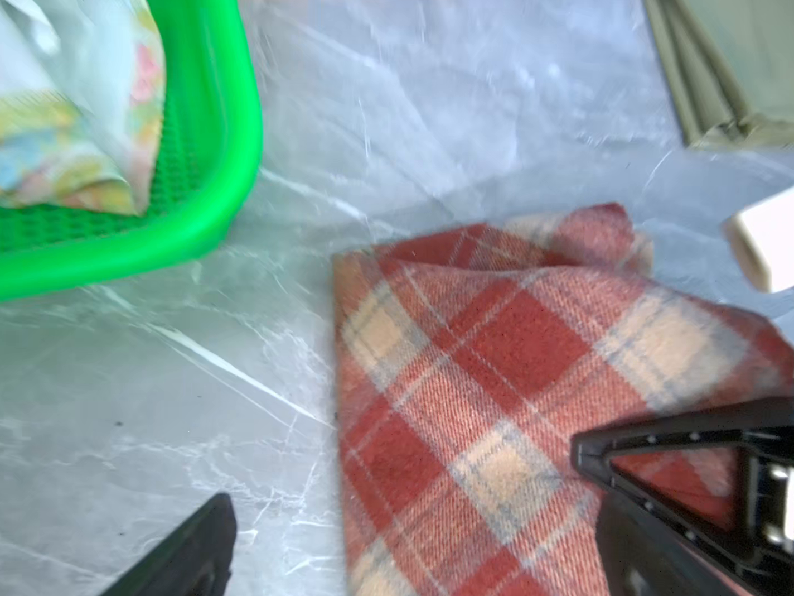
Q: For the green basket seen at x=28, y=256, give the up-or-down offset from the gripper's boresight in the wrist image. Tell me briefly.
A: Move 38mm up.
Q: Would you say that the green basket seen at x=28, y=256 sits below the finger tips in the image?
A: No.
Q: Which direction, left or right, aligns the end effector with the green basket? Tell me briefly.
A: Easy: left.
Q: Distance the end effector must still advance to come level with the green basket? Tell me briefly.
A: Approximately 73mm.
